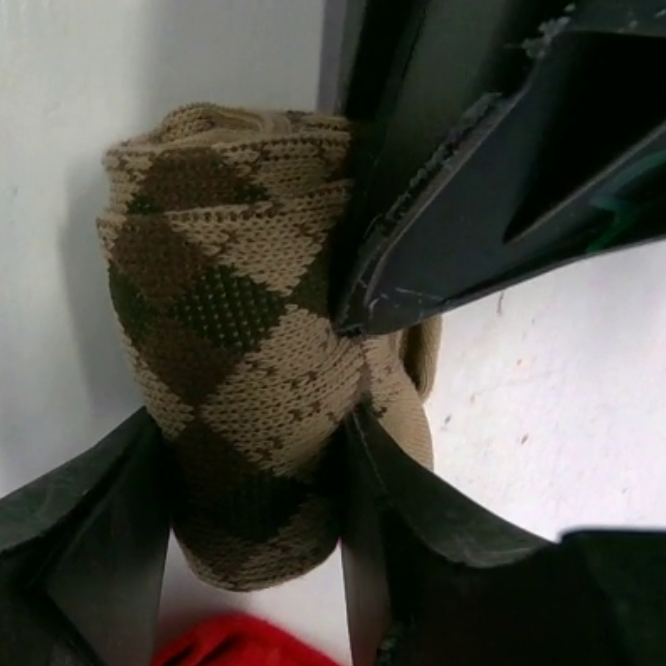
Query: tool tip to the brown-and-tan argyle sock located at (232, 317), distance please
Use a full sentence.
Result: Measured from the fingertips, the brown-and-tan argyle sock located at (232, 317) is 2.0 inches away.
